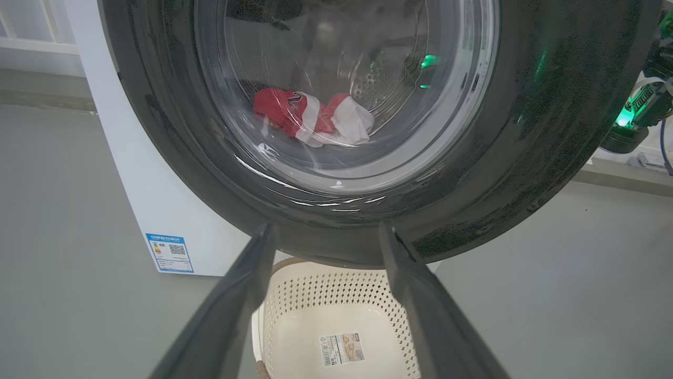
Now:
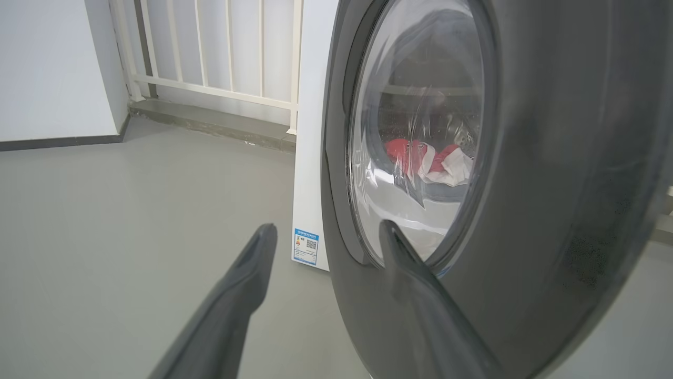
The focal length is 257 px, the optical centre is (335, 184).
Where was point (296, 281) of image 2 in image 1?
[168, 299]
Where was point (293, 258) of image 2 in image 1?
[160, 269]
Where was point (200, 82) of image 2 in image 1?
[3, 33]
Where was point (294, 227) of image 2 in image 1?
[145, 232]
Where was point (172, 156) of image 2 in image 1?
out of view
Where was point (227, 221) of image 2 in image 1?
[62, 232]
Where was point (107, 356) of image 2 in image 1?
out of view
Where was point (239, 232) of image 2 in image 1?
[81, 245]
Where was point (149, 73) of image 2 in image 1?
out of view
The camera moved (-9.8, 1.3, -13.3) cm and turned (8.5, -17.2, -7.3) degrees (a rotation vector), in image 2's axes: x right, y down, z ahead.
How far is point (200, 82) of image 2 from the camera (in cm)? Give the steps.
Same point in image 1: (3, 33)
Lens distortion: too large to triangulate
Depth by eye ≈ 124.2 cm
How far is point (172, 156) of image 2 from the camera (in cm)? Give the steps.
Same point in image 1: out of view, so can't triangulate
Depth by eye ≈ 116.8 cm
